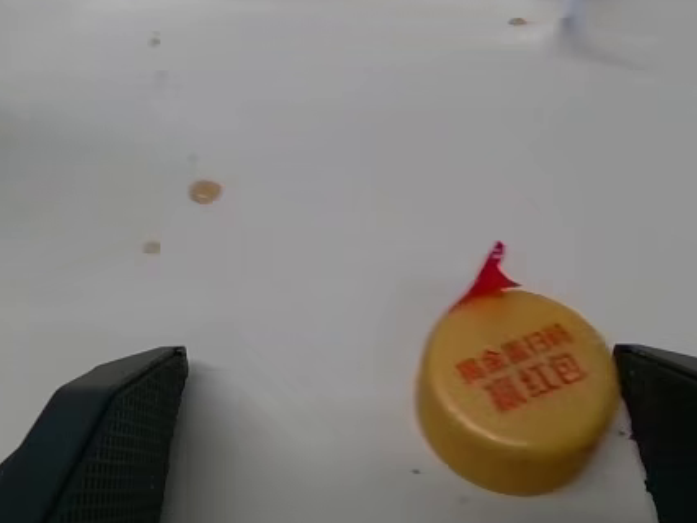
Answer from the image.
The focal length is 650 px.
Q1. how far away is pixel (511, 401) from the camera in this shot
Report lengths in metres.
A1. 0.092 m

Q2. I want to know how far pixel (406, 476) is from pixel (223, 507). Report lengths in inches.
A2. 1.1 in

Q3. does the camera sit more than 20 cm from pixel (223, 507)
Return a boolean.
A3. false

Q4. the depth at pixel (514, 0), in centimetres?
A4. 18.3 cm

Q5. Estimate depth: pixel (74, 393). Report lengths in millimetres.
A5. 72 mm

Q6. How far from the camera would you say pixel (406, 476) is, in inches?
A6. 3.9 in

